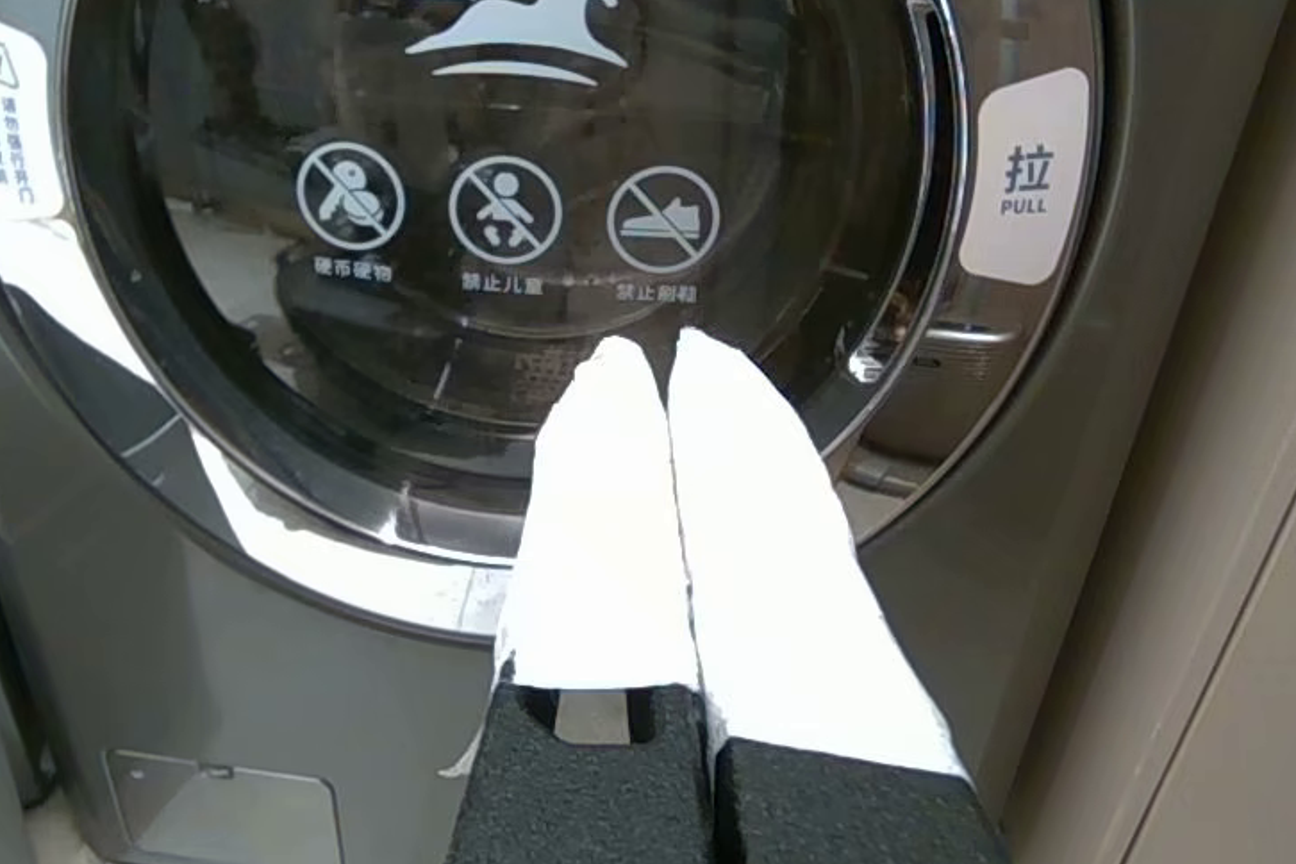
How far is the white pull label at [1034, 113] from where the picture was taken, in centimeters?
Looks like 50.5 centimeters.
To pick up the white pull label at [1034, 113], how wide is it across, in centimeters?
That'd be about 4.9 centimeters.
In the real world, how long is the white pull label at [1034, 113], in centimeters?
Around 9.4 centimeters long.
